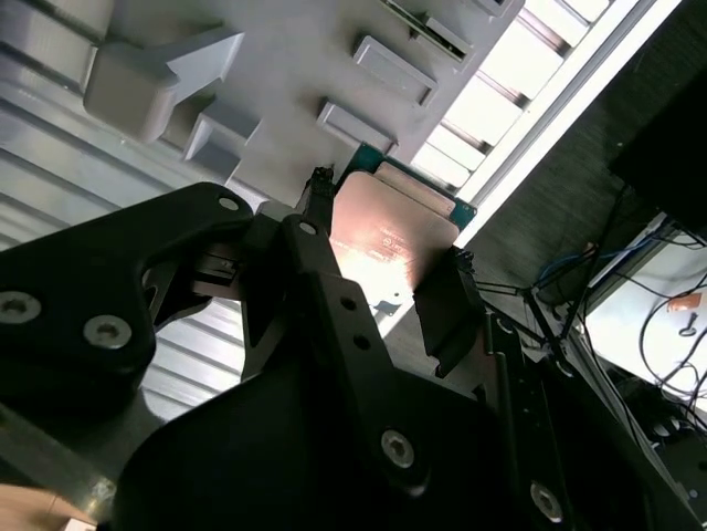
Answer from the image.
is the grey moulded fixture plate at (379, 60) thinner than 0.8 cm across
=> No.
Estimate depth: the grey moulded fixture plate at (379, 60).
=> That's 27.8 cm.
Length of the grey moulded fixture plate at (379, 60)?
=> Roughly 5.6 cm at its longest.
